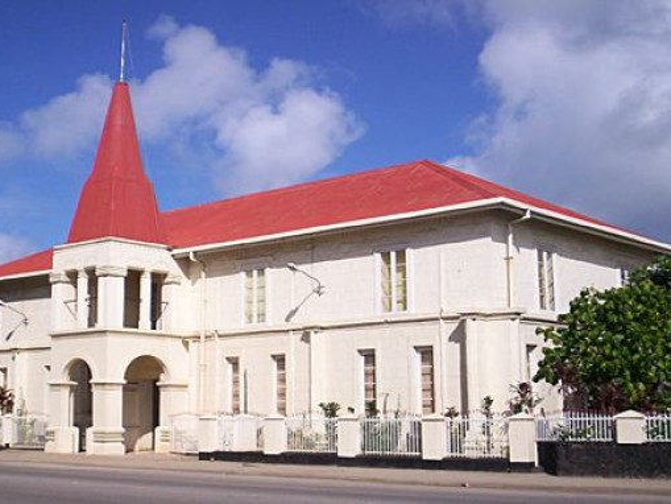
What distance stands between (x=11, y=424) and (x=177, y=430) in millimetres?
7266

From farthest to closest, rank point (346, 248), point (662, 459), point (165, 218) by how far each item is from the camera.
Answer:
point (165, 218), point (346, 248), point (662, 459)

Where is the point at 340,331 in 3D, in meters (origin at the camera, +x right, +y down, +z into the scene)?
(0.15, 2.22, 28.25)

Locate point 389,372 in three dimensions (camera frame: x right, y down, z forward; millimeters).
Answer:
(1445, 3227, 27152)

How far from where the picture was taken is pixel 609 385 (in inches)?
891

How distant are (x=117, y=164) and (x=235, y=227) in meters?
4.32

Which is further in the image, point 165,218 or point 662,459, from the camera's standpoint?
point 165,218

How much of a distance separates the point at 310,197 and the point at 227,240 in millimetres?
3459

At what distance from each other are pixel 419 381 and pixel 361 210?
5189 millimetres

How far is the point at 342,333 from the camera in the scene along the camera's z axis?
28.2 meters

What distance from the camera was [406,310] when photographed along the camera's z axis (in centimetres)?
2721

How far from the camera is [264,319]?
30.5m

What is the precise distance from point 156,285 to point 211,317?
8.08ft

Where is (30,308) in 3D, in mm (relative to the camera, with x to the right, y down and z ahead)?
(-11145, 2051, 36836)

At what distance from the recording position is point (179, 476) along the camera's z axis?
21785mm

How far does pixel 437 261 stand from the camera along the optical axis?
87.3 ft

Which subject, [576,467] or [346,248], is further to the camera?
[346,248]

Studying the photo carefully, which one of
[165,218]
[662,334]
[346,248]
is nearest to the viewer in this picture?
[662,334]

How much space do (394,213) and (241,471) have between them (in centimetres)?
806

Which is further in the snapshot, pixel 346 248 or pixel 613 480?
pixel 346 248

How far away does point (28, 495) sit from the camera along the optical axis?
1629 cm

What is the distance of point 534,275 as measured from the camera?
27073 mm

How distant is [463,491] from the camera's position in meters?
18.3
